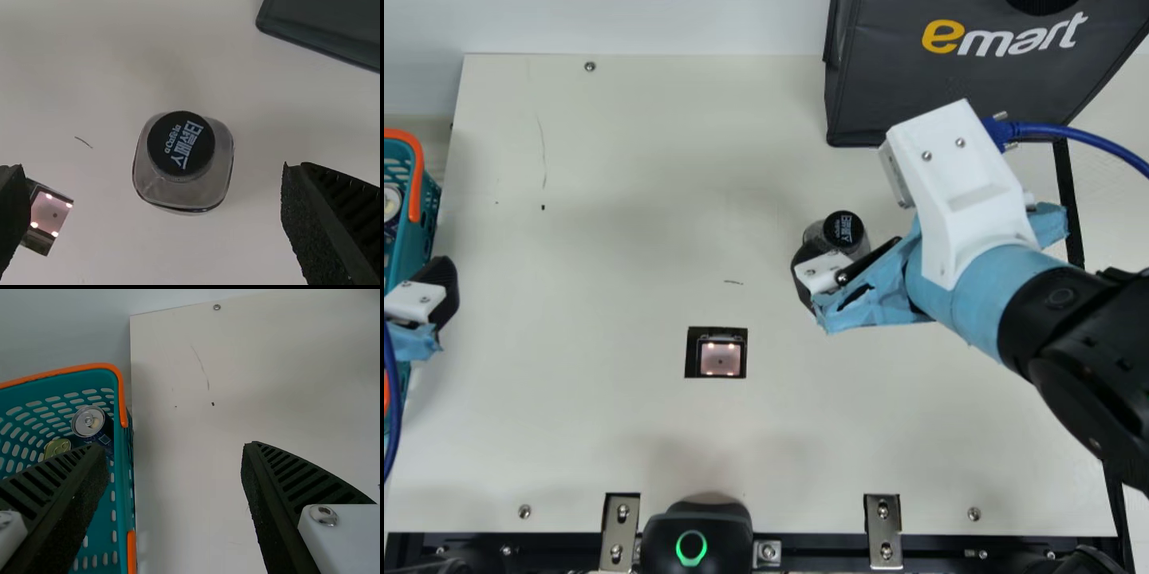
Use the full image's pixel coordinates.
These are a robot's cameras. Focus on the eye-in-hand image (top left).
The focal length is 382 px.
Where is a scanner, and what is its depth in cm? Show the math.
Location: (49, 214)
Opposite edges: (24, 245), (52, 190)
Span in pixels = √((52 − 24)² + (245 − 190)²) = 62 px
Actual span ≈ 5.9 cm
Depth = focal length × actual span ÷ span in pixels = 382 × 5.9 ÷ 62 = 36.4 cm
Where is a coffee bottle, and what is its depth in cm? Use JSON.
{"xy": [184, 162], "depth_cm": 21.1}
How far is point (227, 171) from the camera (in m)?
0.252
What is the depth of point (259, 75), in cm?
39.5
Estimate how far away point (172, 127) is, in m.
0.215
